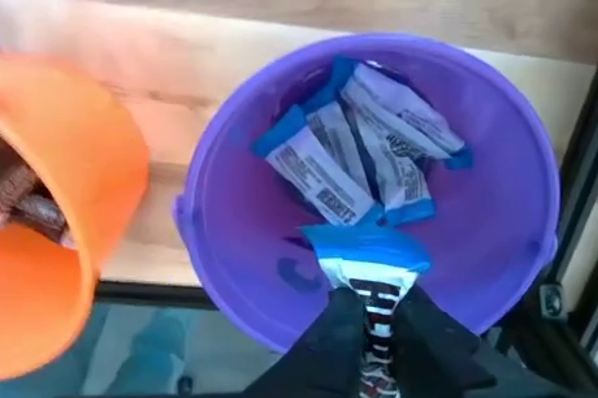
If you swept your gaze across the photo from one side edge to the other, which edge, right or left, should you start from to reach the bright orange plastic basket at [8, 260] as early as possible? left
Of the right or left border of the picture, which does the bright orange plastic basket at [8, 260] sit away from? right
